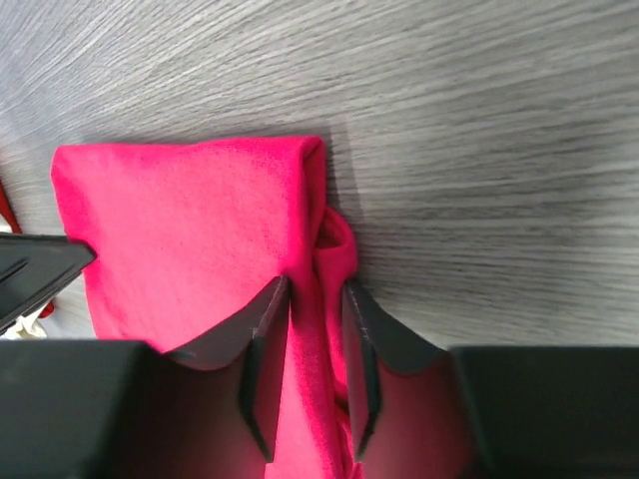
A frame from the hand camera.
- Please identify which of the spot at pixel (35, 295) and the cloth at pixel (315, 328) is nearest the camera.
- the cloth at pixel (315, 328)
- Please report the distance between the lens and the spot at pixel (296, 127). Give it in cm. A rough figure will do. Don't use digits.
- fourteen centimetres
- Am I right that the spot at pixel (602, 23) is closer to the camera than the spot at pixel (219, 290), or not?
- yes
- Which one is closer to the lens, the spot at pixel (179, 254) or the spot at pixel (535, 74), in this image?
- the spot at pixel (535, 74)
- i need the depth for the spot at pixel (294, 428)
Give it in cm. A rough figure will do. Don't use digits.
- seventeen centimetres
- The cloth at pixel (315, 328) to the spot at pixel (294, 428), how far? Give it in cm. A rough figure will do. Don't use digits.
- six centimetres
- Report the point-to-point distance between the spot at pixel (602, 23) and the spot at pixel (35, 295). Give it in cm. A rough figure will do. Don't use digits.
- thirty centimetres
